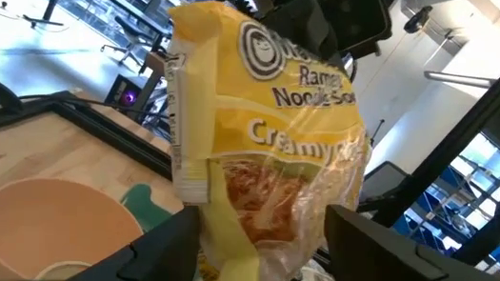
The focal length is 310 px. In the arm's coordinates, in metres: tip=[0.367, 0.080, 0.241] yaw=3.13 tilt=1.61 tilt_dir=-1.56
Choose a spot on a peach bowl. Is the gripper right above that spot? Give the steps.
Peach bowl: pixel (48, 230)
Going straight down, the gripper lands at: (267, 219)
Offset right in the picture ≈ -0.124 m
Offset up in the picture ≈ 0.203 m, ignoring height (the point only appears below the landing spot because of the viewpoint)
Picture right, in the arm's axes = (cos(yaw), sin(yaw)) = (cos(3.13), sin(3.13)) = (-1.000, 0.012)
Picture up, in the arm's axes = (-sin(yaw), cos(yaw)) = (-0.012, -1.000)
Move = offset right * picture right + offset up * picture up = -0.124 * (-1.000, 0.012) + 0.203 * (-0.012, -1.000) = (0.122, -0.204) m
Target = tip + move = (0.367, 0.080) + (0.122, -0.204) = (0.489, -0.124) m
Length of the move = sqrt(0.122^2 + (-0.204)^2) = 0.238 m
Lined up (within 0.02 m)? 0.238 >= 0.02, so no
